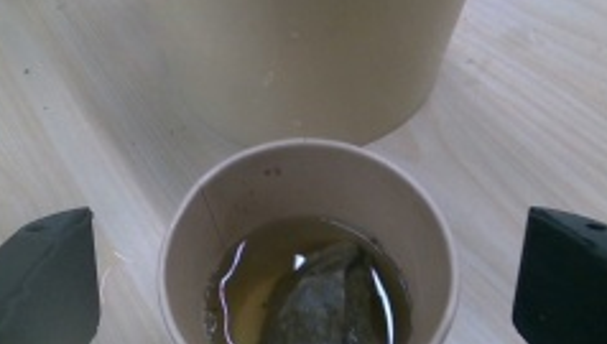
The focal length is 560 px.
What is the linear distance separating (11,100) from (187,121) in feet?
0.317

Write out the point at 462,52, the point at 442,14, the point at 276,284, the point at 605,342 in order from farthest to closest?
the point at 462,52, the point at 442,14, the point at 276,284, the point at 605,342

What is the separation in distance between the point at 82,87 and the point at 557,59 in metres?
0.237

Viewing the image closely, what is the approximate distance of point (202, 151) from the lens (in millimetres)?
256

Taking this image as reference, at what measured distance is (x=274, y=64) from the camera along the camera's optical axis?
0.204 metres

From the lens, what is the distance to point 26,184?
249 millimetres

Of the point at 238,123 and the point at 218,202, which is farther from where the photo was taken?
the point at 238,123

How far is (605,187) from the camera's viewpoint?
0.241 meters

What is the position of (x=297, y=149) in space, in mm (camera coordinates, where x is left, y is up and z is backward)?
(2, 6, -156)

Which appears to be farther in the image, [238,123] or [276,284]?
[238,123]

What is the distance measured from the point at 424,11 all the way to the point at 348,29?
0.102ft

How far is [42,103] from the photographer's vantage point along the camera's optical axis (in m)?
0.276

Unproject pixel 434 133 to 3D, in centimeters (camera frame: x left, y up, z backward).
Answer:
(-5.9, 1.7, -25.9)

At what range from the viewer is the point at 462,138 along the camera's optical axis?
0.257m

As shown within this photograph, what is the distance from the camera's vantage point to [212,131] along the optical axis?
0.861 ft

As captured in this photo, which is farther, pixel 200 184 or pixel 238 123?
pixel 238 123

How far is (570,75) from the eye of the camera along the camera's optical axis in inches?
10.89

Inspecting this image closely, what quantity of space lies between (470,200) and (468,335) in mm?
59

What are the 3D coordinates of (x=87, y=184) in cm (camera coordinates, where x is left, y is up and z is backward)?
(9.9, -0.6, -24.8)

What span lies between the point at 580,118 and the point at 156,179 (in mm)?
193

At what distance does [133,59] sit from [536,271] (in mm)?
247

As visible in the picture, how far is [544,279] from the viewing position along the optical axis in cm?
9.3

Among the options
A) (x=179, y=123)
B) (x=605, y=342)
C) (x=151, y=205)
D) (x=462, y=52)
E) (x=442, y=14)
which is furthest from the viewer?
(x=462, y=52)
